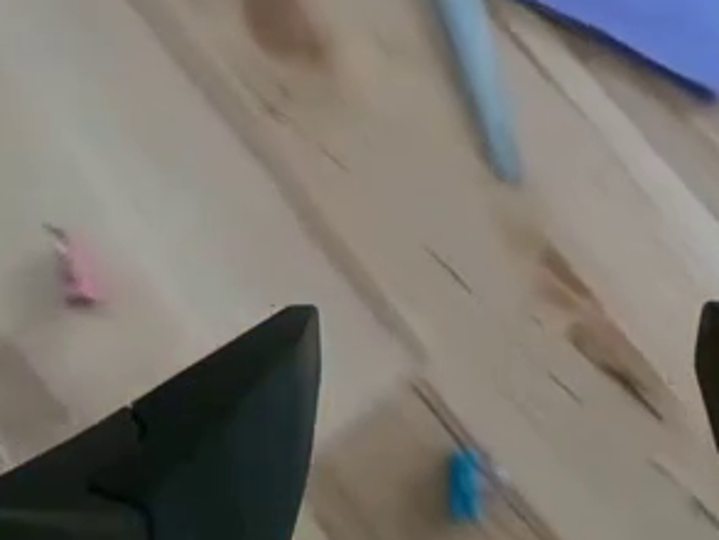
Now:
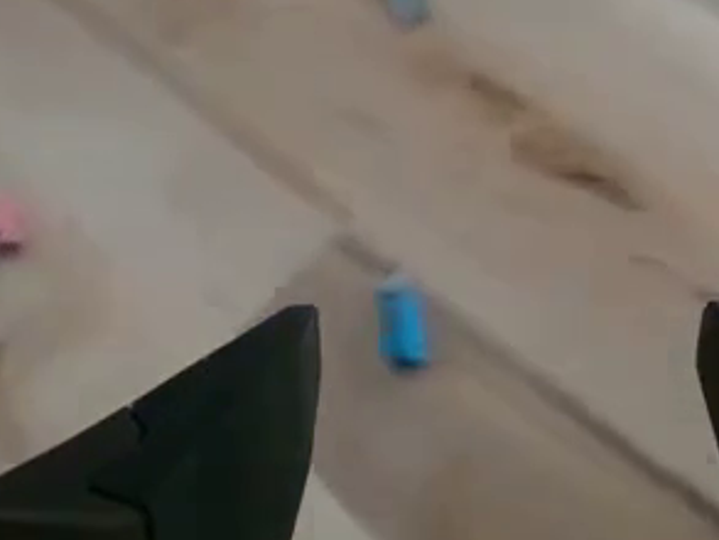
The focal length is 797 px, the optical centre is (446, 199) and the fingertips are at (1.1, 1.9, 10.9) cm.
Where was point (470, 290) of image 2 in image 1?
[521, 460]
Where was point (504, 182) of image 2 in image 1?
[561, 366]
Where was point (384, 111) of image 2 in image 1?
[468, 264]
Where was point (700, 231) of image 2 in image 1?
[701, 450]
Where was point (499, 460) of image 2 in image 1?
out of view
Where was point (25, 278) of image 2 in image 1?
[97, 336]
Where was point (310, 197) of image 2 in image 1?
[391, 327]
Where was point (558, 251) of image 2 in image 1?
[594, 441]
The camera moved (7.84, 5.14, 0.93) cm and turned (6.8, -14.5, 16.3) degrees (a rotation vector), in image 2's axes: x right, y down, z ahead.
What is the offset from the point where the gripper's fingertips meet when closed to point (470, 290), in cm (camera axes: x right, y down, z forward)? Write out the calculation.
In image 1: (521, 460)
Lens distortion: small
Without the rotation = (521, 460) rotated by (-6.8, 14.5, -16.3) degrees = (837, 525)
Disparity in x = 837 - 470 = 367 px
Pixels from centre = 837 - 446 = 391 px
Depth = (focal length * move right - pixels from centre * move ahead) / disparity = (797 * 7.84 - 391 * 0.93) / 367 = (6248.48 - 363.63) / 367 = 5884.85 / 367 = 16.0 cm
Right of the camera = (x - centre x) * depth / focal length = (470 - 446) * 16.0 / 797 = 0.5 cm
Down from the camera = (y - centre y) * depth / focal length = (290 - 199) * 16.0 / 797 = 1.8 cm
From the fingertips = (right, down, depth) - fingertips = (0.5, 1.8, 16.0) - (1.1, 1.9, 10.9) = (-0.6, -0.1, 5.1) cm
Would closing now pinch that exact spot? no
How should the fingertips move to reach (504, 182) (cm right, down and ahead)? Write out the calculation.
In image 1: (561, 366)
Lens distortion: small
Without the rotation = (561, 366) rotated by (-6.8, 14.5, -16.3) degrees = (848, 410)
Disparity in x = 848 - 504 = 344 px
Pixels from centre = 848 - 446 = 402 px
Depth = (focal length * move right - pixels from centre * move ahead) / disparity = (797 * 7.84 - 402 * 0.93) / 344 = (6248.48 - 373.86) / 344 = 5874.62 / 344 = 17.1 cm
Right of the camera = (x - centre x) * depth / focal length = (504 - 446) * 17.1 / 797 = 1.2 cm
Down from the camera = (y - centre y) * depth / focal length = (182 - 199) * 17.1 / 797 = -0.4 cm
From the fingertips = (right, down, depth) - fingertips = (1.2, -0.4, 17.1) - (1.1, 1.9, 10.9) = (0.1, -2.3, 6.2) cm
Would closing now pinch that exact spot? no
